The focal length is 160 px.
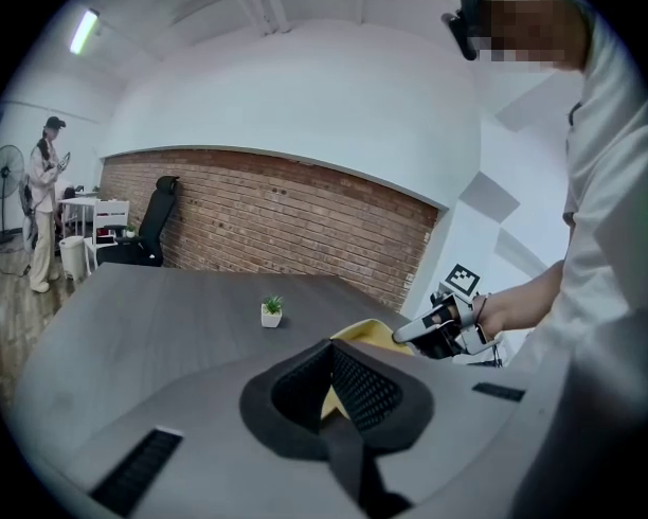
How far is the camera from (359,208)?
1018 mm

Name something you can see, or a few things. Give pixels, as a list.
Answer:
- person [45,201]
- office chair [153,222]

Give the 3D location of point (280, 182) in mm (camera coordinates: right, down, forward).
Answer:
(-310, -541, 1043)

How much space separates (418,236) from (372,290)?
1.650 feet

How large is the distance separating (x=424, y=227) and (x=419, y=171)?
378 mm

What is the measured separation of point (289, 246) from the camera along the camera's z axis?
110.8 centimetres

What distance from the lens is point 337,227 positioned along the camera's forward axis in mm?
1054

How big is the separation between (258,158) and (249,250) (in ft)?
2.29

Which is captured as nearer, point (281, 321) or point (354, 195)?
point (281, 321)

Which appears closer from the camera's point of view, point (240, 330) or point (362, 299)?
point (240, 330)

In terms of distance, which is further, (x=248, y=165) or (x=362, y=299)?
(x=248, y=165)

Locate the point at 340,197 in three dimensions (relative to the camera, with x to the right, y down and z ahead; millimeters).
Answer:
(108, -413, 1019)

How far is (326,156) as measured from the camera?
33.72 inches

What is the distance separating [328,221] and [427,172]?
0.71 meters

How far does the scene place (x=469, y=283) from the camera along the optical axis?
0.22 m

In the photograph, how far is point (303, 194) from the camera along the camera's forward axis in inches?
40.96

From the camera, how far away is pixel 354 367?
0.256 feet

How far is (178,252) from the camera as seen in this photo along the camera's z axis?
4.054ft
